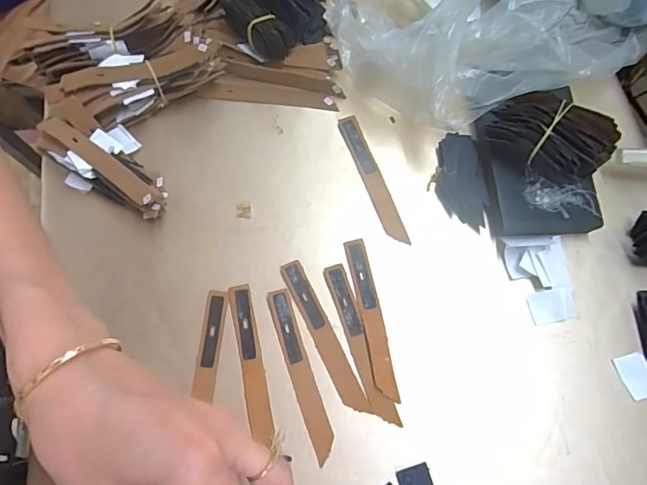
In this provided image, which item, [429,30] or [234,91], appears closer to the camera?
[429,30]

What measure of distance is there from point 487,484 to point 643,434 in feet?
0.389

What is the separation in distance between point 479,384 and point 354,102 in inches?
10.22

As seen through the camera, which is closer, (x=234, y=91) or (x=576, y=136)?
(x=576, y=136)

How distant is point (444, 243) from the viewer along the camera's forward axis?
36.8cm

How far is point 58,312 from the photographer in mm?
217

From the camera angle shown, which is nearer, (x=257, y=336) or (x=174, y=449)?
(x=174, y=449)

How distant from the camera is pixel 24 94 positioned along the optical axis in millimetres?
699

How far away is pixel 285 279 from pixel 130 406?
0.172m

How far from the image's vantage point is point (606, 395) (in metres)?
0.328

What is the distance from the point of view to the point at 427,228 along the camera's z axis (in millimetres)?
371

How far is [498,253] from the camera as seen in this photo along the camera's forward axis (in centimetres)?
36.1

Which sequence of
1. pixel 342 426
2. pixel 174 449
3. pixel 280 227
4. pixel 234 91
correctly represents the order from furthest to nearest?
pixel 234 91
pixel 280 227
pixel 342 426
pixel 174 449

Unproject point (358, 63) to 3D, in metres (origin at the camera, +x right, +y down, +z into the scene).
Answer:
(0.029, -0.151, 0.379)

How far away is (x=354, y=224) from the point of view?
0.372m

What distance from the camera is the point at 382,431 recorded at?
1.052 ft

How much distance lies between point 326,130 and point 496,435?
0.279m

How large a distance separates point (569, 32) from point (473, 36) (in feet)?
0.301

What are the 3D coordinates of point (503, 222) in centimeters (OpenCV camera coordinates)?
(14.0, -1.6, 35.0)

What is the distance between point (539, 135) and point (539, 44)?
0.073m

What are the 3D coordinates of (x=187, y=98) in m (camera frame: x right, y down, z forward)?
(-0.123, -0.130, 0.405)

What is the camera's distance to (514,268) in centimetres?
35.5

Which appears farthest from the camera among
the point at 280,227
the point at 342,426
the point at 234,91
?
the point at 234,91
